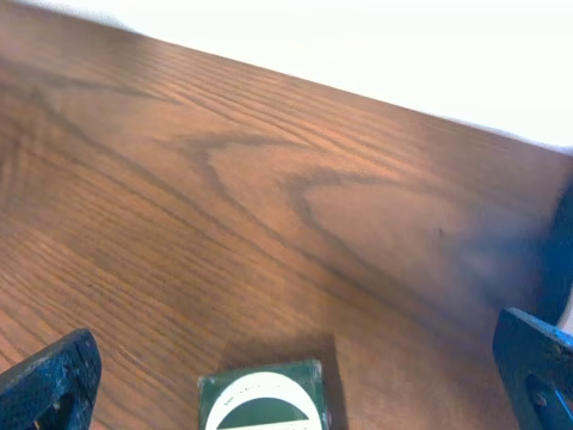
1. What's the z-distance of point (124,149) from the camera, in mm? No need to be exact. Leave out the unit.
312
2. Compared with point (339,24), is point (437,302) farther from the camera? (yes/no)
No.
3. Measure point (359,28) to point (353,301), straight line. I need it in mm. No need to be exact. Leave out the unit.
182
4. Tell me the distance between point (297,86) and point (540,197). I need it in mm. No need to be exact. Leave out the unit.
198
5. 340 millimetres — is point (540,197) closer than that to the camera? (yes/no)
Yes.
